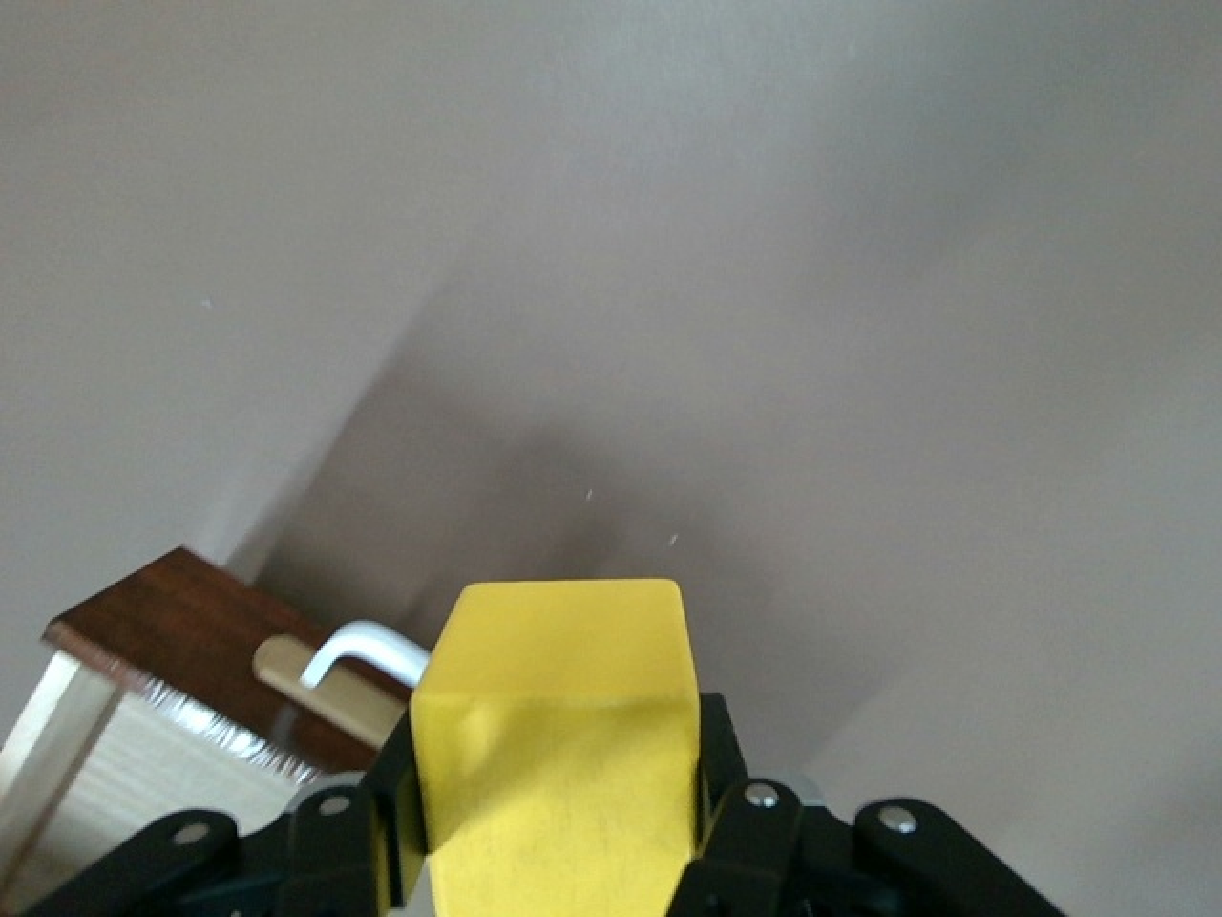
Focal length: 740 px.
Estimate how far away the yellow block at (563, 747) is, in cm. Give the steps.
Physical size: about 5.0 cm
Opposite edges: (417, 747), (697, 747)
Size in the image = 697 - 417 = 280 px
Depth = focal length * physical size / size in the image = 740 * 5.0 / 280 = 13.2 cm
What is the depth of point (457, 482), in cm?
42.5
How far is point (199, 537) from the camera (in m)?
0.44
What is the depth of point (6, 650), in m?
0.46
